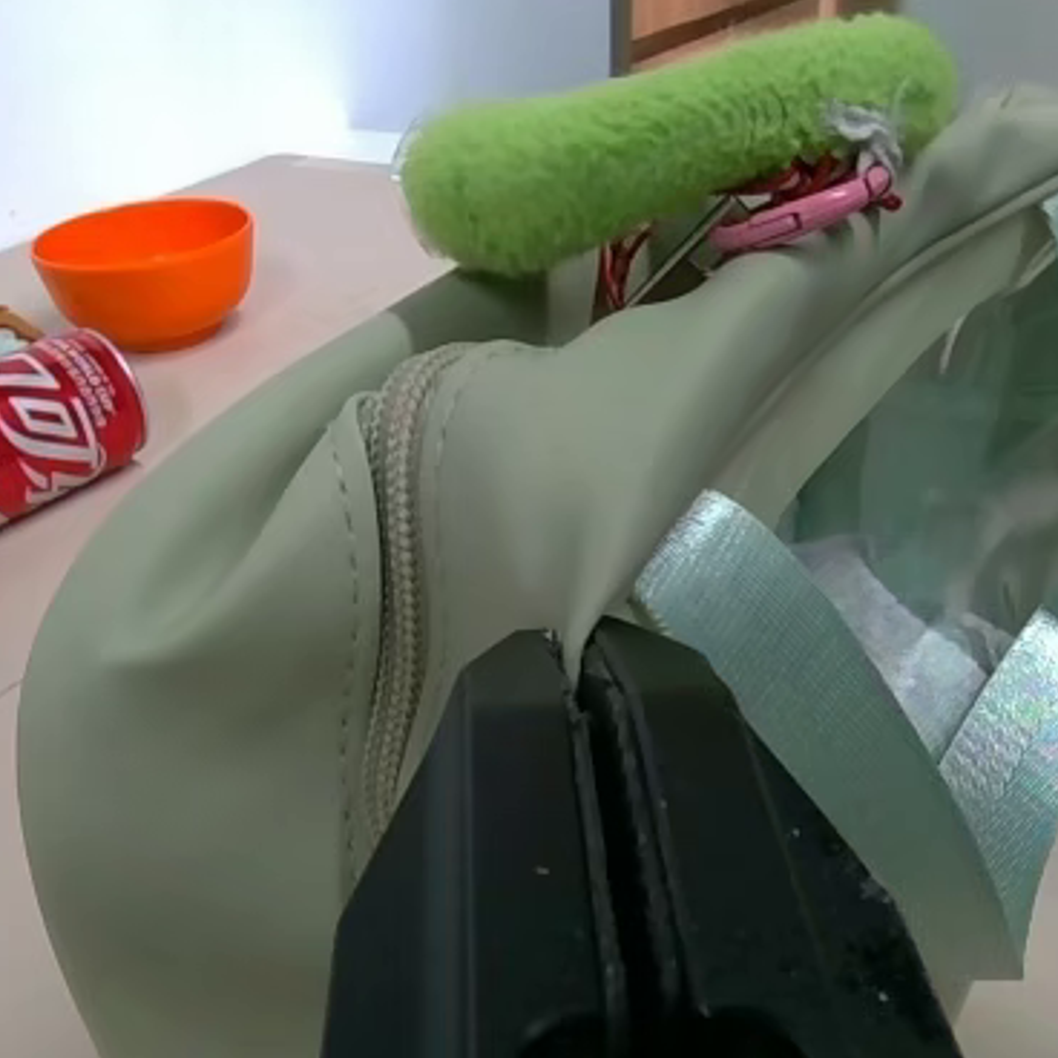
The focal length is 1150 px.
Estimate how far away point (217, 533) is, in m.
0.129
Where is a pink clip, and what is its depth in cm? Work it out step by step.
Pixel: (797, 217)
Edges: (720, 248), (892, 181)
Span in the image = √((892 - 720)² + (248 - 181)²) = 185 px
Physical span ≈ 2.4 cm
Distance = focal length · physical span / span in the image = 1150 · 2.4 / 185 = 14.9 cm
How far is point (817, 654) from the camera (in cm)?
12.2
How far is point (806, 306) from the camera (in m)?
0.138
